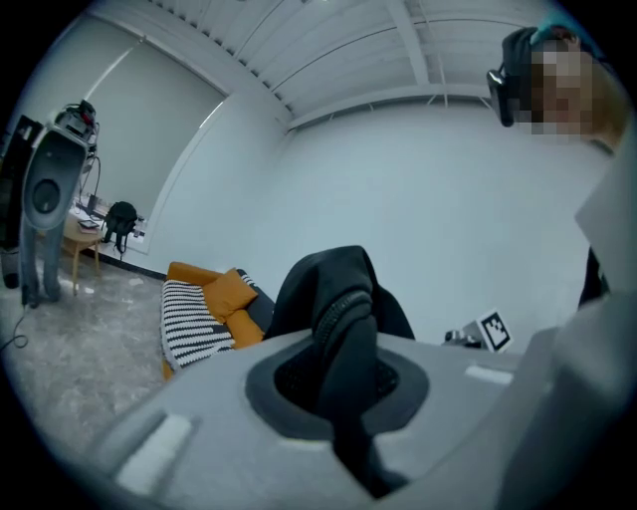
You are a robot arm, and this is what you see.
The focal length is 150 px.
straight-line distance pixel x=216, y=212 to pixel x=360, y=214 (cm) = 165.3
pixel x=341, y=220 depth (cm) = 94.7
pixel x=281, y=219 depth (cm) = 129.6
